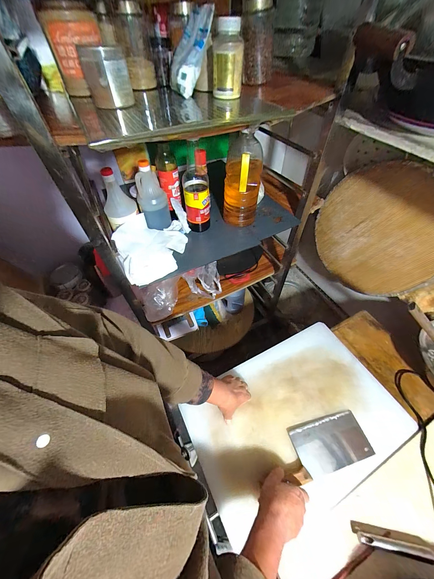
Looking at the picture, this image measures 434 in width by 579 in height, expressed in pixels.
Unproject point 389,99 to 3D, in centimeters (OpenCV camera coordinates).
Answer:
(36.6, -40.4, 45.9)

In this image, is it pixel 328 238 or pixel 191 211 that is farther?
pixel 328 238

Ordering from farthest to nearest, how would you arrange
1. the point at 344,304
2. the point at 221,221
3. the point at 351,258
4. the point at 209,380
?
the point at 344,304
the point at 351,258
the point at 221,221
the point at 209,380

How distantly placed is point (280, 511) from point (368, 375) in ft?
1.455

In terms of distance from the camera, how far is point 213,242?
69.7cm

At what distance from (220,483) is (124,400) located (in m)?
0.414

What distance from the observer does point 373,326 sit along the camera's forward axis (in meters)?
0.746

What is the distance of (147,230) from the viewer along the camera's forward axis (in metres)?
0.649

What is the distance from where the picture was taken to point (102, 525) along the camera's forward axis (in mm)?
153

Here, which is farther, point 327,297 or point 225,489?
point 327,297

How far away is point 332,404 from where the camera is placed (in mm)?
582

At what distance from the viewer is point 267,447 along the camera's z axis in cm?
51.7

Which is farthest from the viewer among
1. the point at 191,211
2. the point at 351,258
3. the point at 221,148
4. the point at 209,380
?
the point at 221,148

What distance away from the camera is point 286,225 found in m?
0.727

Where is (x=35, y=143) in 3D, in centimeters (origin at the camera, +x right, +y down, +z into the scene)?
(-28.6, -23.0, 34.0)

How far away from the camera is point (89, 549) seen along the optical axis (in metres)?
0.145

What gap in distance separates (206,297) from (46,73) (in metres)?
0.866

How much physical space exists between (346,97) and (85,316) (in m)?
0.670

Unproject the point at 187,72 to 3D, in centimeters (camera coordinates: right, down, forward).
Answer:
(-6.4, -47.5, 47.3)

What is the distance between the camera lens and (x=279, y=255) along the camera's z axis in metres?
1.094

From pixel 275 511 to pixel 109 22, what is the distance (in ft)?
3.643

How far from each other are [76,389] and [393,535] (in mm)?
674

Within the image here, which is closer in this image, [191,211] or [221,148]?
[191,211]
